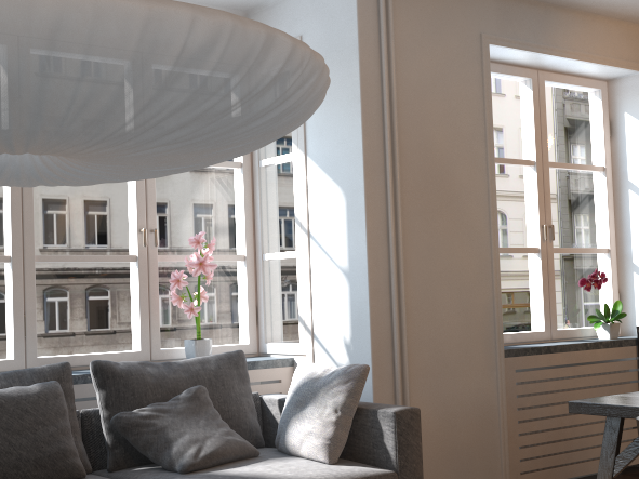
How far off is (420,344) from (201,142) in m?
3.01

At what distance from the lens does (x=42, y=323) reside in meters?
52.1

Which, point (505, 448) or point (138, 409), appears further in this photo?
point (505, 448)

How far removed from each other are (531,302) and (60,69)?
27.1 meters

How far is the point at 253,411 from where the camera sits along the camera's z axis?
4533mm

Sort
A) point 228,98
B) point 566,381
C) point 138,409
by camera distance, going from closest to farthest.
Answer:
point 228,98, point 138,409, point 566,381

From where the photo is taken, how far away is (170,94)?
70.3 inches

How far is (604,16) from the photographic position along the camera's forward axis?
6.03m

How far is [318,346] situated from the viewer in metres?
5.00

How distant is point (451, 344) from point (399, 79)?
1392 millimetres

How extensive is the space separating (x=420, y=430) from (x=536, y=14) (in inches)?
109

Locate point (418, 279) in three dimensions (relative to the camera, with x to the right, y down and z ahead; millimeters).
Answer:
(503, 204, 4915)

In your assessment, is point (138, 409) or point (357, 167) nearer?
point (138, 409)

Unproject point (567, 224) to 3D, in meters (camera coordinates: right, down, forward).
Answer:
(12.95, -0.78, 51.36)

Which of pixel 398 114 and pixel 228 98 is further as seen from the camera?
pixel 398 114

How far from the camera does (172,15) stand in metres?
1.64

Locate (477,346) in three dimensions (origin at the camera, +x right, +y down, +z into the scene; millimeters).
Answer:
(834, 569, 5144)

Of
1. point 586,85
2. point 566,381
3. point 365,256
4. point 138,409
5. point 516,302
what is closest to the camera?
point 138,409

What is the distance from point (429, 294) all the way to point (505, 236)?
46.1 m

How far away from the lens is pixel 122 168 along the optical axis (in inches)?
88.8

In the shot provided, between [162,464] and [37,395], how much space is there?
1.92 ft

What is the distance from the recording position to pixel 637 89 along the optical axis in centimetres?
628

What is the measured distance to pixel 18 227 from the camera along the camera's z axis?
457cm
